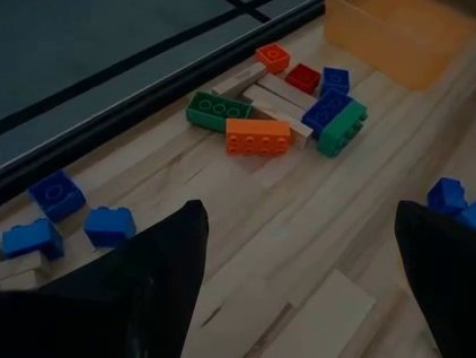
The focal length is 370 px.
The orange brick at pixel (257, 137) — how wide is it in reality (cm)? Roughly is fine. 4
dist the orange brick at pixel (257, 137) to the green brick at pixel (210, 108) (cm)? Roughly is fine. 7
I need the length of the orange brick at pixel (257, 137). Measure in cm. Roughly is fine. 6
Which one is deeper in the image, the small blue brick at pixel (35, 237) or the green brick at pixel (210, 108)? green brick
how far away is the orange brick at pixel (257, 137) from the camera in this shot
Measure in cm. Roughly is fine. 37
